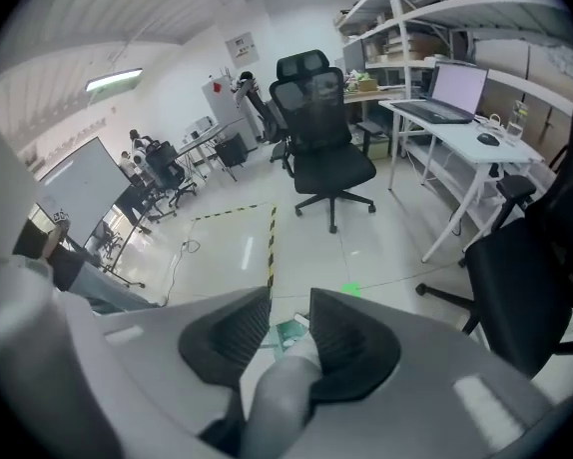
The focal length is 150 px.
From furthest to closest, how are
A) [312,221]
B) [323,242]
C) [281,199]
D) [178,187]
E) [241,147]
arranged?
[241,147]
[178,187]
[281,199]
[312,221]
[323,242]

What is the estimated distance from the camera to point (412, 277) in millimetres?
740

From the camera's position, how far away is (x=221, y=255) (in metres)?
1.352

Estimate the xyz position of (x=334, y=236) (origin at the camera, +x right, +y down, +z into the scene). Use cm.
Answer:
(36.5, 5.6, 110.5)

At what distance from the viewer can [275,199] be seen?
160.5 centimetres

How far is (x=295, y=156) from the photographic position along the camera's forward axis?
1.109 m

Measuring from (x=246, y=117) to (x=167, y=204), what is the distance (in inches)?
93.55

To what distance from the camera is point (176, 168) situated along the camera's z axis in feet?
6.886

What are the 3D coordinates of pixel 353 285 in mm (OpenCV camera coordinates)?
(409, 349, 855)

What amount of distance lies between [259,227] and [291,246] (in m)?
0.417

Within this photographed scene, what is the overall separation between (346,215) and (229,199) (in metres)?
1.501

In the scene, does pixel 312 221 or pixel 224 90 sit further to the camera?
pixel 224 90

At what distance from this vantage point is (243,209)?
1.677 metres

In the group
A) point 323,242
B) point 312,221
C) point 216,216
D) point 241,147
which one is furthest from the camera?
point 241,147

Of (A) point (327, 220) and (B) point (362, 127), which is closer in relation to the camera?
(B) point (362, 127)

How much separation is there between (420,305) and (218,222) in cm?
194.6

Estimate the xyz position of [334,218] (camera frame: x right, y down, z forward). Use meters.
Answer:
(0.400, -0.088, 1.202)

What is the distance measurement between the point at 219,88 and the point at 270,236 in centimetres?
277.5

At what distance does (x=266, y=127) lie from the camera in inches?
65.57

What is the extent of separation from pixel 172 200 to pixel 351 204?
3.076 metres

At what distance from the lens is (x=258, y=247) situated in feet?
4.185

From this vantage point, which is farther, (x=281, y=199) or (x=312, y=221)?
(x=281, y=199)

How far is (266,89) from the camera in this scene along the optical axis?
83.68 inches
